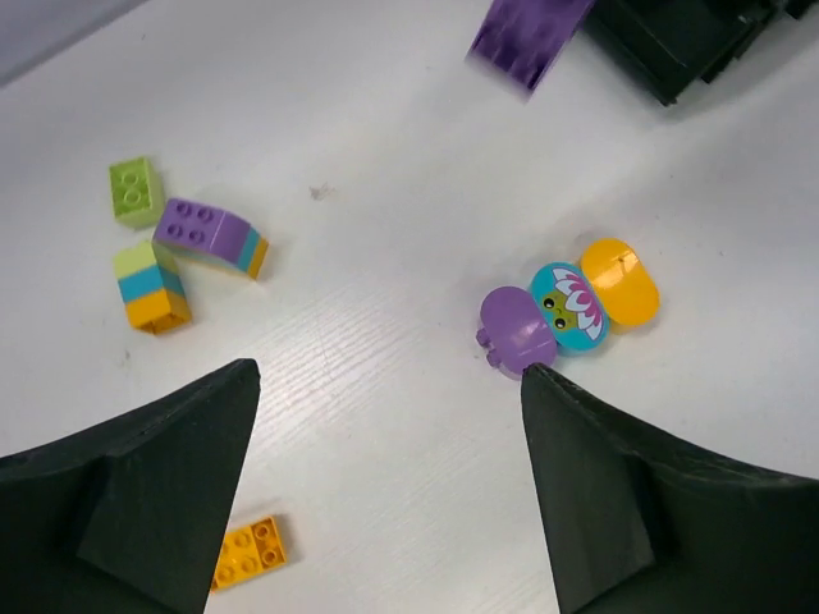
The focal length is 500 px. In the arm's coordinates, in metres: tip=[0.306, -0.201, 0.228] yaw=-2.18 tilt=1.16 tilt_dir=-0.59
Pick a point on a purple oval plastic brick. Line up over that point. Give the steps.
Purple oval plastic brick: pixel (516, 331)
Where the gripper would land: (411, 420)
Error right in the picture: about 0.070 m
Error up in the picture: about 0.055 m
Picture right, in the arm's axes = (cos(yaw), sin(yaw)) = (cos(-2.18), sin(-2.18)) = (-0.572, -0.820)
Picture up, in the arm's axes = (-sin(yaw), cos(yaw)) = (0.820, -0.572)
Move = error right * picture right + error up * picture up = 0.070 * (-0.572, -0.820) + 0.055 * (0.820, -0.572) = (0.005, -0.089) m
Target = tip + move = (0.306, -0.201) + (0.005, -0.089) = (0.311, -0.290) m
Distance to move = sqrt(0.005^2 + (-0.089)^2) = 0.089 m
Lined up before the move (within 0.02 m)? 0.089 >= 0.02, so no
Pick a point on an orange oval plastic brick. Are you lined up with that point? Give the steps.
Orange oval plastic brick: pixel (623, 287)
Where the gripper would land: (411, 420)
Error right in the picture: about 0.142 m
Error up in the picture: about 0.085 m
Picture right, in the arm's axes = (cos(yaw), sin(yaw)) = (cos(-2.18), sin(-2.18)) = (-0.572, -0.820)
Picture up, in the arm's axes = (-sin(yaw), cos(yaw)) = (0.820, -0.572)
Move = error right * picture right + error up * picture up = 0.142 * (-0.572, -0.820) + 0.085 * (0.820, -0.572) = (-0.012, -0.165) m
Target = tip + move = (0.306, -0.201) + (-0.012, -0.165) = (0.294, -0.366) m
Distance to move = sqrt((-0.012)^2 + (-0.165)^2) = 0.165 m
Lined up (within 0.02 m)? 0.165 >= 0.02, so no
